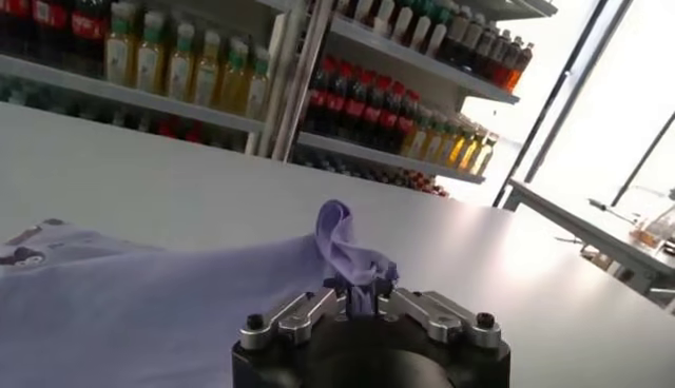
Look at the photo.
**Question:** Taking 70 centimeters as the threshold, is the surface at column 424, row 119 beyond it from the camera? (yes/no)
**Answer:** Yes

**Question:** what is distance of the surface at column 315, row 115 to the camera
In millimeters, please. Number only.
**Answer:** 1151

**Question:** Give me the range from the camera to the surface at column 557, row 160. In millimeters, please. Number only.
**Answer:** 2384

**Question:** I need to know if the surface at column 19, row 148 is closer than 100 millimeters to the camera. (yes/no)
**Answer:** No

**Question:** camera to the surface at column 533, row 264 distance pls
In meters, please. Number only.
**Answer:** 0.604

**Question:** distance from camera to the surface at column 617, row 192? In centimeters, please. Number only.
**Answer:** 268.6

